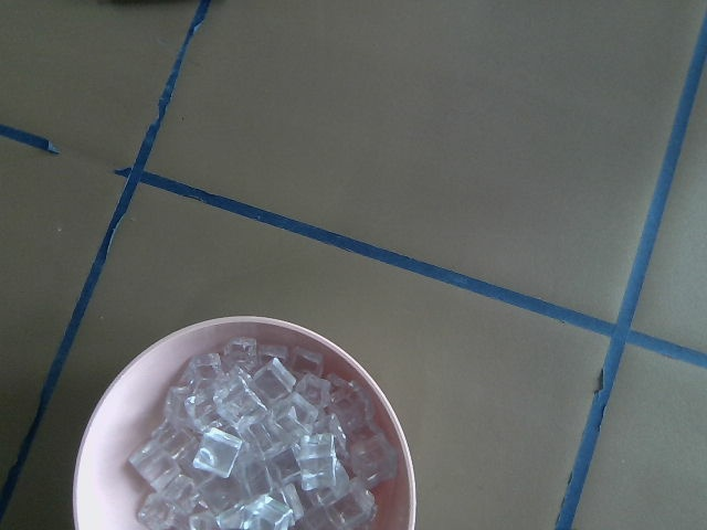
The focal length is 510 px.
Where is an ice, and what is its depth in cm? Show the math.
Location: (273, 381)
Edge pixels: (258, 395), (286, 370)
Span in pixels = sqrt((286 - 258)^2 + (395 - 370)^2) = 38 px
True span: about 2.4 cm
Depth = focal length * true span / span in pixels = 510 * 2.4 / 38 = 32.2 cm
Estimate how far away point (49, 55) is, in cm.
45.6
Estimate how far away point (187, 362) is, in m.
0.355
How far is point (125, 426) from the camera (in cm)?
33.8
